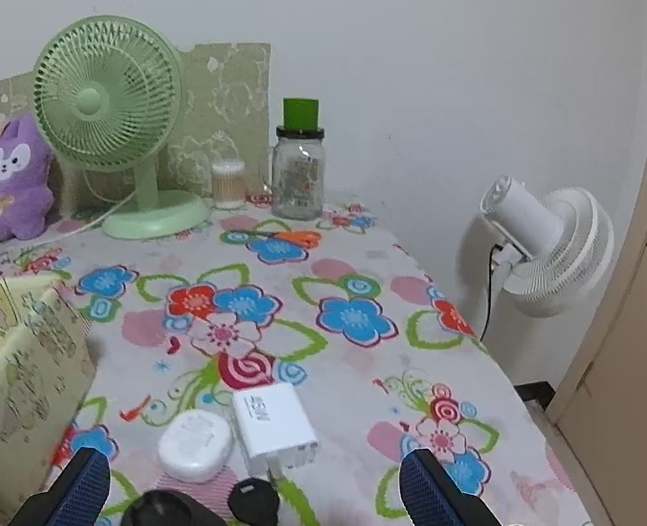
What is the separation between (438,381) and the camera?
1.062 ft

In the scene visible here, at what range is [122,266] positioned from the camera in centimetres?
45.6

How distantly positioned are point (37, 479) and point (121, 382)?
11.2 centimetres

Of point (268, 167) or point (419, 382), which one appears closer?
point (419, 382)

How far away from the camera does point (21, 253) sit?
18.95 inches

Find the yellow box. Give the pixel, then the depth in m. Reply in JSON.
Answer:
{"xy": [23, 380], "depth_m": 0.177}

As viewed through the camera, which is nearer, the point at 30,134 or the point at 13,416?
the point at 13,416

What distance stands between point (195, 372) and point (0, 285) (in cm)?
17.7

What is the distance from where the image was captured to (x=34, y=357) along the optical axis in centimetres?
19.3

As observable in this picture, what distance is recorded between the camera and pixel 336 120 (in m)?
0.704

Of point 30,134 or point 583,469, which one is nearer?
point 30,134

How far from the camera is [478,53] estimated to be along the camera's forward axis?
0.692m

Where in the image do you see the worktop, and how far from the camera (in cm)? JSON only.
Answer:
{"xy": [484, 355], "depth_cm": 36.4}

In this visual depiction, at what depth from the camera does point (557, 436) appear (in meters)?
1.171

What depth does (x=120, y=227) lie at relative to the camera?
0.533 metres

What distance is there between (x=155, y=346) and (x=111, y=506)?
16.1cm

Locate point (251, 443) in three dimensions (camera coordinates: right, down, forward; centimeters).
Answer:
(-4.2, 10.8, 21.9)

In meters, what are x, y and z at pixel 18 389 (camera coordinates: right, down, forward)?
(-0.174, 0.066, 0.171)

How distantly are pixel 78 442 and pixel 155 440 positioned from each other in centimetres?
6.0
